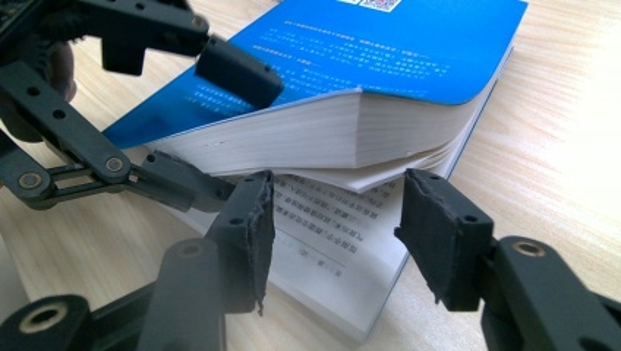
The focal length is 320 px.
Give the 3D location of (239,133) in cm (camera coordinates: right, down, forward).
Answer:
(-2.8, -1.7, 12.8)

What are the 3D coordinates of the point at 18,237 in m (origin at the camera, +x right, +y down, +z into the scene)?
(-0.158, 0.033, 0.172)

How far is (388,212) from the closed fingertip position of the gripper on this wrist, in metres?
0.055

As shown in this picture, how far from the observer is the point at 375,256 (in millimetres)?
150

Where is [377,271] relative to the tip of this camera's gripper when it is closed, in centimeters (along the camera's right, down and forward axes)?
(2.2, 3.6, 3.5)

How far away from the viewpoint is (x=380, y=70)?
0.187m

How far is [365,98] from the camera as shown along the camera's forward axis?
3.33 inches

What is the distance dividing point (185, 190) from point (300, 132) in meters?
0.069

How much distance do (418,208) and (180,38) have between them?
0.129 meters

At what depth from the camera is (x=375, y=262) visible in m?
0.149

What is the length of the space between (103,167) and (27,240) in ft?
0.325

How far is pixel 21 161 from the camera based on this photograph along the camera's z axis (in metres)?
0.108

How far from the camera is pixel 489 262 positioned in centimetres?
7.0

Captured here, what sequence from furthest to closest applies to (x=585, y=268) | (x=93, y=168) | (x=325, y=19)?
(x=325, y=19) > (x=585, y=268) > (x=93, y=168)

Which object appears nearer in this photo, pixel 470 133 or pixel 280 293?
pixel 280 293

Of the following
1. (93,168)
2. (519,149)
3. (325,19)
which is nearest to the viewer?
(93,168)

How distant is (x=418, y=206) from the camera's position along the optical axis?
9.1 cm

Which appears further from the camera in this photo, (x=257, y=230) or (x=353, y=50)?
(x=353, y=50)

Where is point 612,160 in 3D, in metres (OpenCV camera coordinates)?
(0.168, -0.009, 0.174)

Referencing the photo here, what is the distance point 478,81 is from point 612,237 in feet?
0.319

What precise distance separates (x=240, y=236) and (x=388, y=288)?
0.316 ft

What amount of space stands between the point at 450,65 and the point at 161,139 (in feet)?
0.522

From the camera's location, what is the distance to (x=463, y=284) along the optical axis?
7.5 centimetres

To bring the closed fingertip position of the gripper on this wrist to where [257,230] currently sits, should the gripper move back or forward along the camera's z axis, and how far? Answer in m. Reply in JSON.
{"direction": "back", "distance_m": 0.035}

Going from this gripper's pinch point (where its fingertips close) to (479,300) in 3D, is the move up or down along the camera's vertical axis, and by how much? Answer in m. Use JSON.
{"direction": "down", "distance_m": 0.022}

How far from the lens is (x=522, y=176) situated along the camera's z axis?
17.3 centimetres
